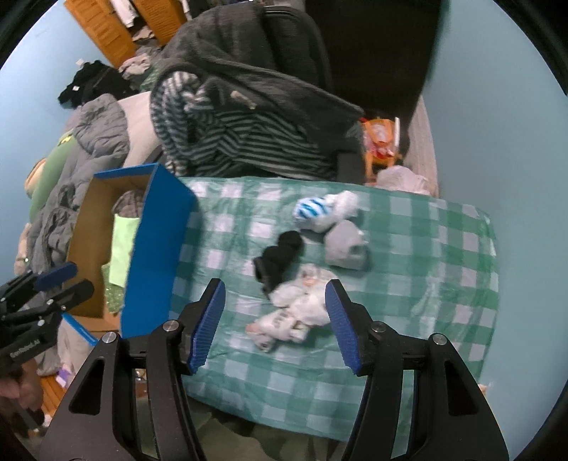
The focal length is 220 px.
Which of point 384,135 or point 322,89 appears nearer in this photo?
point 322,89

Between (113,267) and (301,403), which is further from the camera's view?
(113,267)

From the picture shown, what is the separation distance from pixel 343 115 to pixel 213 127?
336 mm

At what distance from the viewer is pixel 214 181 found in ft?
1.248

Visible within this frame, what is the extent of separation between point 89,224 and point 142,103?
3.702 ft

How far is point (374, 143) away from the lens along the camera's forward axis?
0.746 meters

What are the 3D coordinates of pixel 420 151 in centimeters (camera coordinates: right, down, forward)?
(61.5, -33.0, 73.6)

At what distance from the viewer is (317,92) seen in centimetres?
34.4

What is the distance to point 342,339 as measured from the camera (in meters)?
0.084

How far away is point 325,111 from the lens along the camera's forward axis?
36.7 centimetres

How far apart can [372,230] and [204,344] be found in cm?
28.3

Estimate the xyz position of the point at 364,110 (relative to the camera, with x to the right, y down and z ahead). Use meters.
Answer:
(0.442, -0.591, 0.901)

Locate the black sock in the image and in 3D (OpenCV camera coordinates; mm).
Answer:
(280, 255), at (8, 33, 279)

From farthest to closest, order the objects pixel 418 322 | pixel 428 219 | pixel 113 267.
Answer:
pixel 113 267 > pixel 428 219 > pixel 418 322

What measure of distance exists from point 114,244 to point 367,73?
1032 mm

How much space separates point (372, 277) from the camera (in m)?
0.278

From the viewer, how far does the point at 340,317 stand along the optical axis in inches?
3.58

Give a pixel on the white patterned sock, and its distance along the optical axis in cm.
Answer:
(295, 312), 25.0 cm

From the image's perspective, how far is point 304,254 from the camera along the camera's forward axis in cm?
30.9
